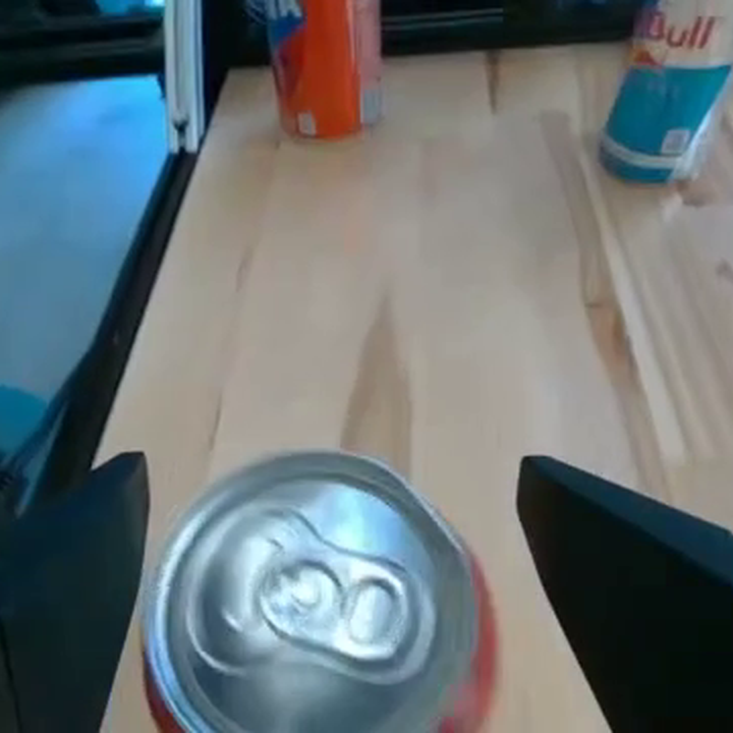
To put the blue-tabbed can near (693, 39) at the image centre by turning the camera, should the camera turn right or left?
right
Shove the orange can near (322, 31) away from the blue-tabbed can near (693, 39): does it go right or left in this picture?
left
